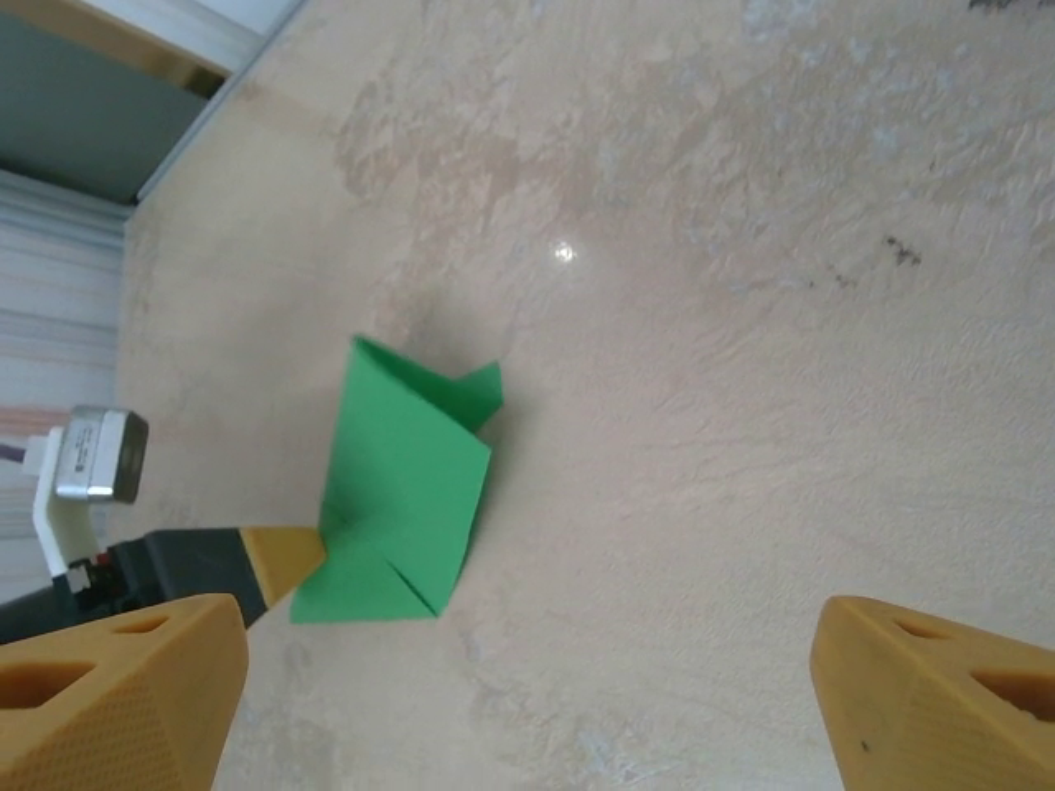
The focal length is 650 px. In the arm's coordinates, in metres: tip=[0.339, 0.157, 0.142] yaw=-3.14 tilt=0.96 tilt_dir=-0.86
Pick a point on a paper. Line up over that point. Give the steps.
Paper: at (404, 478)
Spot straight below the gripper: (834, 577)
Error right in the picture ≈ -0.178 m
Error up in the picture ≈ 0.036 m
Picture right, in the arm's axes = (cos(yaw), sin(yaw)) = (cos(-3.14), sin(-3.14)) = (-1.000, -0.002)
Picture up, in the arm's axes = (-sin(yaw), cos(yaw)) = (0.002, -1.000)
Move = error right · picture right + error up · picture up = -0.178 · (-1.000, -0.002) + 0.036 · (0.002, -1.000) = (0.178, -0.036) m
Target = tip + move = (0.339, 0.157) + (0.178, -0.036) = (0.517, 0.121) m
Distance to move = √(0.178² + (-0.036)²) = 0.182 m
Lined up before the move (within 0.02 m)? 0.182 ≥ 0.02, so no
